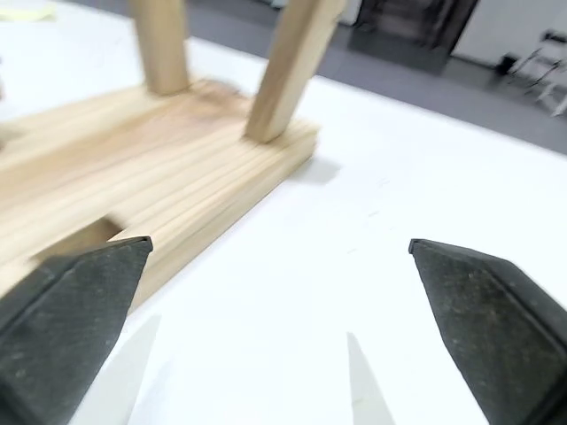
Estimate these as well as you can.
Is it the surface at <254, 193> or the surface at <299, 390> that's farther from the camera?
Looks like the surface at <254, 193>.

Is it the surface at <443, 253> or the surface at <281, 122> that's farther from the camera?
Looks like the surface at <281, 122>.

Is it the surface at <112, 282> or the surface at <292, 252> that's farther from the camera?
Looks like the surface at <292, 252>.

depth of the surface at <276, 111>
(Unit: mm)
That's 166 mm.

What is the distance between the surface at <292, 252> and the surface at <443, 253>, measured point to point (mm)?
Somewhere around 89 mm.

